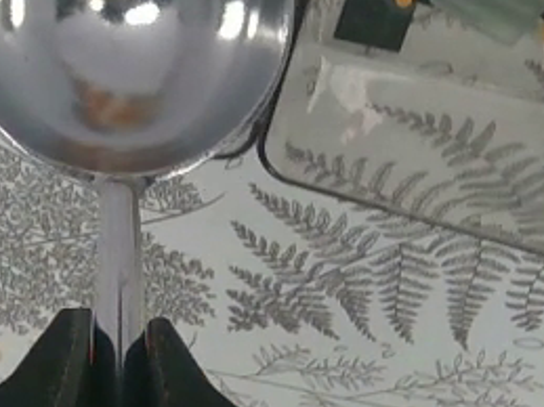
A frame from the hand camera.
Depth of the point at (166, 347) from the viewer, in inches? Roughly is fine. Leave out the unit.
5
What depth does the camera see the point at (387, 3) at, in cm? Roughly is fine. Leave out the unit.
22
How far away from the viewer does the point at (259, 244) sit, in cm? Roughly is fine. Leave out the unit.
28
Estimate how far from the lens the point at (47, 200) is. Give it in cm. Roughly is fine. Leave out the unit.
29
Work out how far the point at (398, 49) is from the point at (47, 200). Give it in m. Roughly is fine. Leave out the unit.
0.13
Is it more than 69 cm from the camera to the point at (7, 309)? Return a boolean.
False
